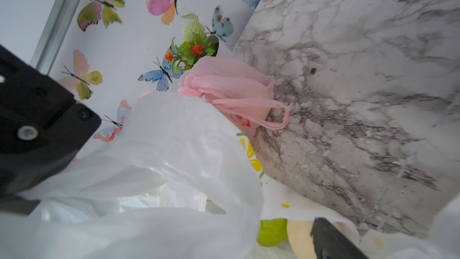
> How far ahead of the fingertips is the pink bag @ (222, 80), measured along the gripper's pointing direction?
Close to 27.6 cm.
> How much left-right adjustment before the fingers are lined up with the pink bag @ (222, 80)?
My estimate is 2.4 cm to the left.
